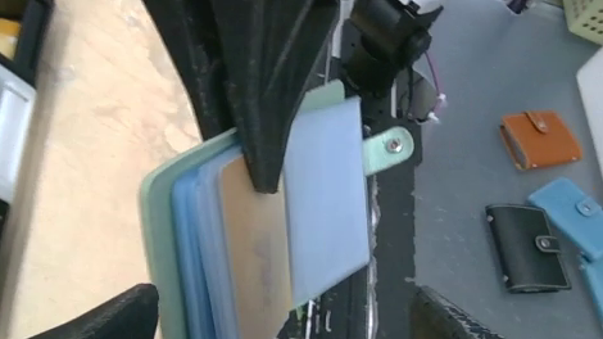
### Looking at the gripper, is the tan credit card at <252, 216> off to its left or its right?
left

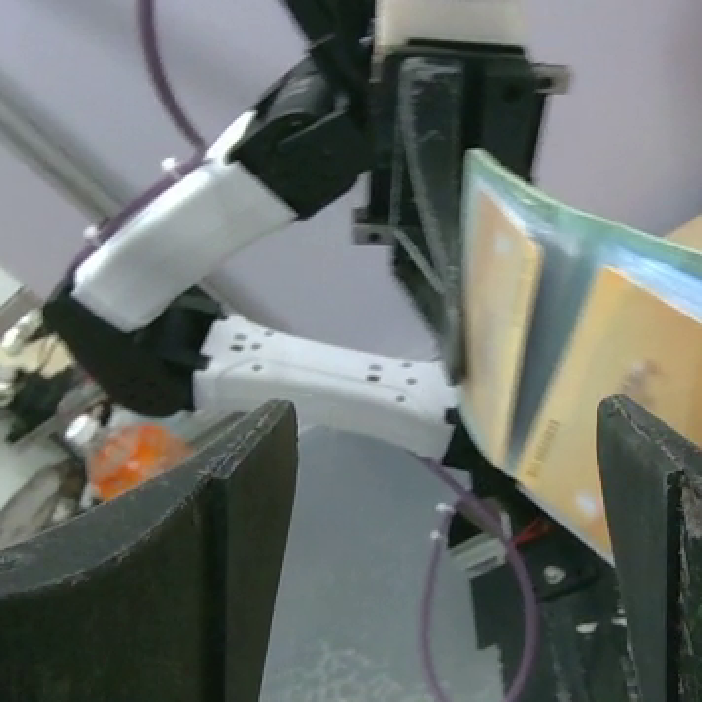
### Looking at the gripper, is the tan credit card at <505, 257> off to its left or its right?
right

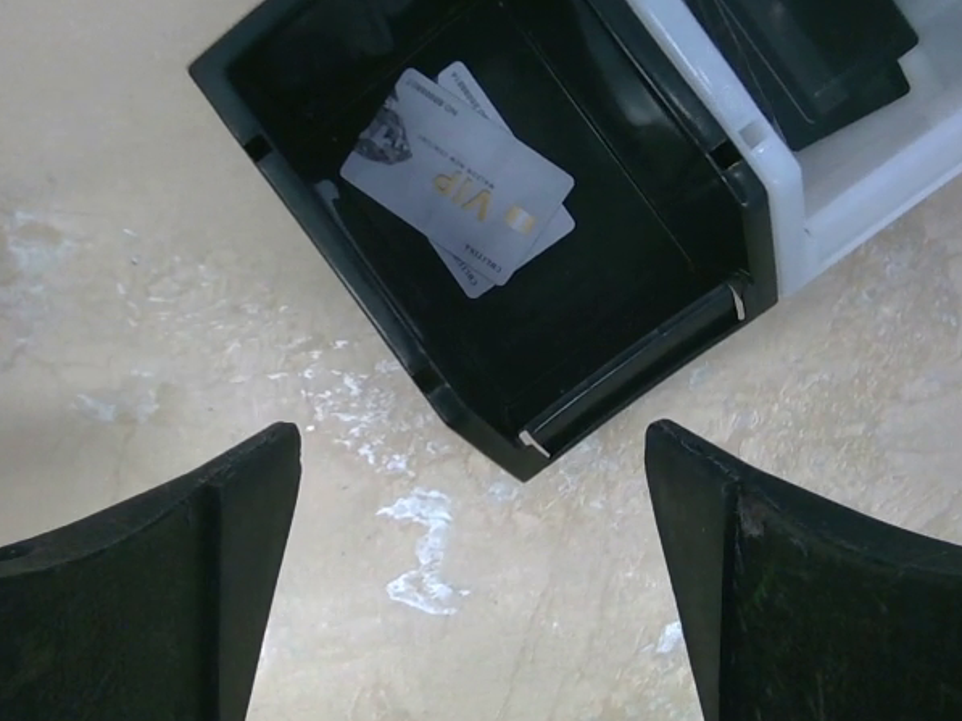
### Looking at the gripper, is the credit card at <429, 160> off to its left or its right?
left

